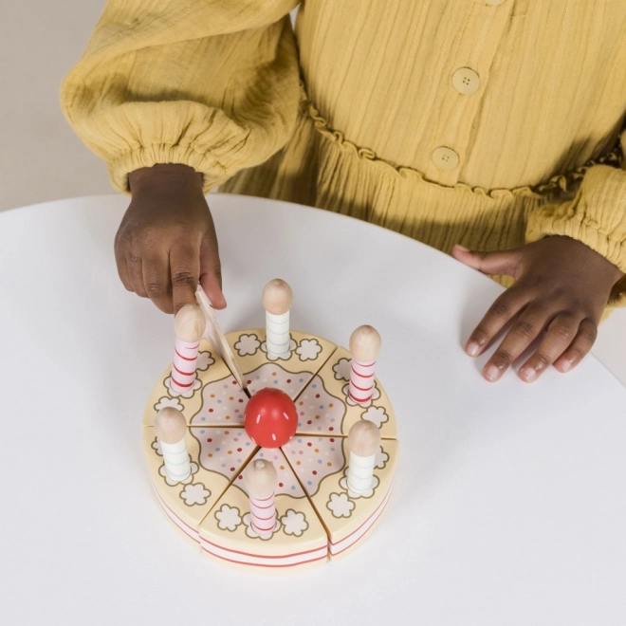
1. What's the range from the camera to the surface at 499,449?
Somewhere near 86.3 centimetres.
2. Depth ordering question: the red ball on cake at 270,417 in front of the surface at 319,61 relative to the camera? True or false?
true
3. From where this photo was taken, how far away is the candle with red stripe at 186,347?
Looks like 82.7 centimetres.
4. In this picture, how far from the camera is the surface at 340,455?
The surface at 340,455 sits about 82.4 centimetres away.
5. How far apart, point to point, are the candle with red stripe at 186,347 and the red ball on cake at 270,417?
Approximately 7.8 centimetres.
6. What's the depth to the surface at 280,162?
113.7 centimetres from the camera.
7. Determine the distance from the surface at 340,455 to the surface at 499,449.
Best guess: 12.0 centimetres.
